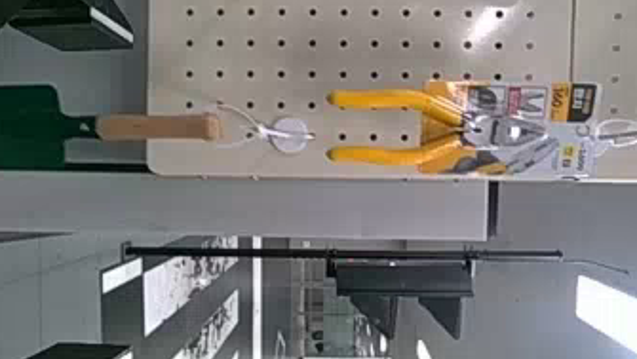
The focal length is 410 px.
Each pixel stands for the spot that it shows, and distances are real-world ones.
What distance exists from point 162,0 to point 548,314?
10.732 feet

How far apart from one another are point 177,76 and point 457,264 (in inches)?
81.16

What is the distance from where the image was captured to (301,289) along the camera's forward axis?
4.99 meters

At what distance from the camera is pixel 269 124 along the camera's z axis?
1.288 feet

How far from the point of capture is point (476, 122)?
0.975ft

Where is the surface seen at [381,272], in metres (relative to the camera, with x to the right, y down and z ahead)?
(0.323, 0.480, 2.083)

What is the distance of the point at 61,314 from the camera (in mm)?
1580

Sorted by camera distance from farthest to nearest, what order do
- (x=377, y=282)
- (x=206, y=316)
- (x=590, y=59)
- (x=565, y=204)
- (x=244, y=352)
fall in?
(x=244, y=352) > (x=206, y=316) > (x=565, y=204) > (x=377, y=282) > (x=590, y=59)

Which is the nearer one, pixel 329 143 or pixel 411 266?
pixel 329 143

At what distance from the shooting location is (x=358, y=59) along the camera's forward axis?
0.39m

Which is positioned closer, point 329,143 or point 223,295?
point 329,143

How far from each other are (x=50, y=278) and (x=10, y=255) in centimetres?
23.6

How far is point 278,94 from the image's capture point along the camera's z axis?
1.288 ft

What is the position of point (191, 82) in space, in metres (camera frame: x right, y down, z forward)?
(-0.120, -0.092, 0.397)

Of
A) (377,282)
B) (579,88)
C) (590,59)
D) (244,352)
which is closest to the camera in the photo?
(579,88)

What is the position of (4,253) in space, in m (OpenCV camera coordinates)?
(-0.976, 0.232, 1.295)

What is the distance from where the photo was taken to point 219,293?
3804mm

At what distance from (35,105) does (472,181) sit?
1.248ft

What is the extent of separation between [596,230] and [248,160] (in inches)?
109.55

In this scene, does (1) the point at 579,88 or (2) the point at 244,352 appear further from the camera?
(2) the point at 244,352

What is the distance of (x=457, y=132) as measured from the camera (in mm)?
303

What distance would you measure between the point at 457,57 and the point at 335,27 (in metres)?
0.12

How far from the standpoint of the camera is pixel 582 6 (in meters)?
0.38
